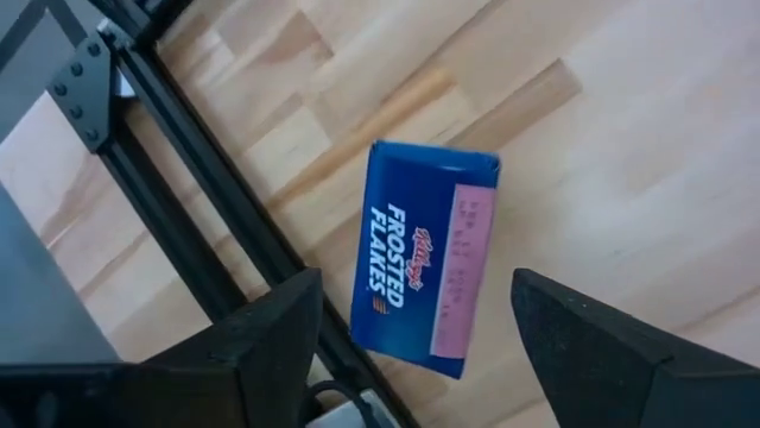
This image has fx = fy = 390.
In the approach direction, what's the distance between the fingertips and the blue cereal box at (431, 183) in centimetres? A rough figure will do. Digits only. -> 2
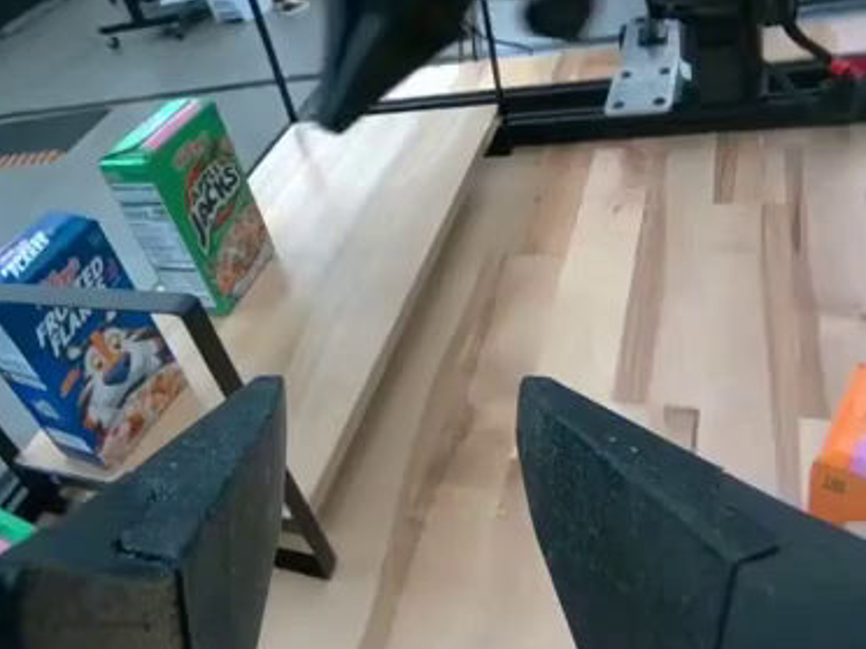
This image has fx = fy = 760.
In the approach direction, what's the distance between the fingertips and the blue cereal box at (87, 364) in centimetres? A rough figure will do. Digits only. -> 25
